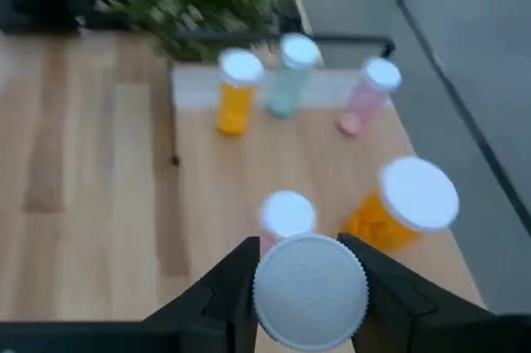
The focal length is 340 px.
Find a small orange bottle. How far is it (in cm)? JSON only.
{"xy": [241, 67], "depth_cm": 21.8}
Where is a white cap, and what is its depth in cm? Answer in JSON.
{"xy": [309, 291], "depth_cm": 8.2}
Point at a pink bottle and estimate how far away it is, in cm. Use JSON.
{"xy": [380, 78], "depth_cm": 24.3}
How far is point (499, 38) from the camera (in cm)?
245.8
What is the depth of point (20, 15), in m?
0.445
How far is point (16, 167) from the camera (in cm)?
36.9
